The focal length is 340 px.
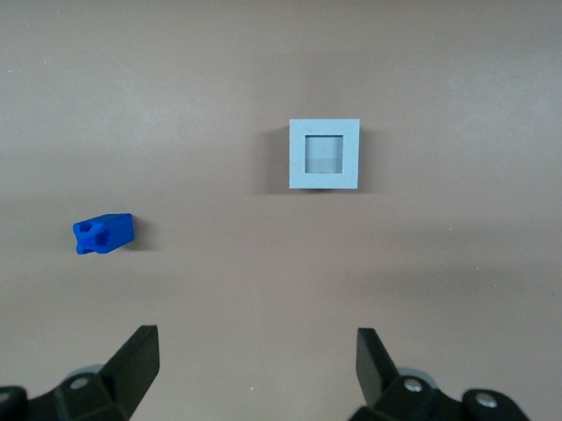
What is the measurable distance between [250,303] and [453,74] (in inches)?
18.76

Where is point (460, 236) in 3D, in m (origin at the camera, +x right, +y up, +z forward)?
(0.277, -0.040, 0.530)

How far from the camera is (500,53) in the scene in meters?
0.487

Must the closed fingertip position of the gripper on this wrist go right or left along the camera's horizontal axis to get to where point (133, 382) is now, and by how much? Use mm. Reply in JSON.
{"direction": "left", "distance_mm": 44}

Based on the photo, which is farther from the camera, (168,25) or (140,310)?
(140,310)

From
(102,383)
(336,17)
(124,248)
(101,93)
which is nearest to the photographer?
(102,383)

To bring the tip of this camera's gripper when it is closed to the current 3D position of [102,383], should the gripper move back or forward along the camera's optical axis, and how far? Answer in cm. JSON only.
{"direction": "back", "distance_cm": 5.0}

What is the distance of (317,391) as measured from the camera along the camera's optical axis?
1.921 ft

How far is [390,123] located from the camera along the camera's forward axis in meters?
0.510

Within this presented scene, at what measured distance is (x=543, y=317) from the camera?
1.780 feet

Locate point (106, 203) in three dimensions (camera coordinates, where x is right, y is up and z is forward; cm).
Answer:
(-29.3, 1.3, 55.3)

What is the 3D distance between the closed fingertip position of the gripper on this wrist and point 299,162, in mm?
317

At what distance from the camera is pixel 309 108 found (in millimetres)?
513

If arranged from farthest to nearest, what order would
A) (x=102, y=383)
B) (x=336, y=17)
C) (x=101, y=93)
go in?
(x=101, y=93), (x=336, y=17), (x=102, y=383)

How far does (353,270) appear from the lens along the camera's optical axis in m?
0.549

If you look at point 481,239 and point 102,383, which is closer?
point 102,383

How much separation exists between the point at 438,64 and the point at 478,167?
0.546ft

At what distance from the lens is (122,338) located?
58.9cm

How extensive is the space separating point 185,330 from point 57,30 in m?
0.519

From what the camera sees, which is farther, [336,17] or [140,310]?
[140,310]

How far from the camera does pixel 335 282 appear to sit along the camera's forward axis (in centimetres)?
55.3

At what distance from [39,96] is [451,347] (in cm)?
78.3

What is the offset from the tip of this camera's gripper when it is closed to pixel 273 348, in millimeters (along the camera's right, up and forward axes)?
(-10, -182, 422)

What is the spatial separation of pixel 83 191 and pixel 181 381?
0.369m

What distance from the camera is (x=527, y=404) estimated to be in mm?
567

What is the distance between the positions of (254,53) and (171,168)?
21.9cm

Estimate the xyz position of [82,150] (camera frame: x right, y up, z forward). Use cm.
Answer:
(-32.6, 9.8, 54.1)
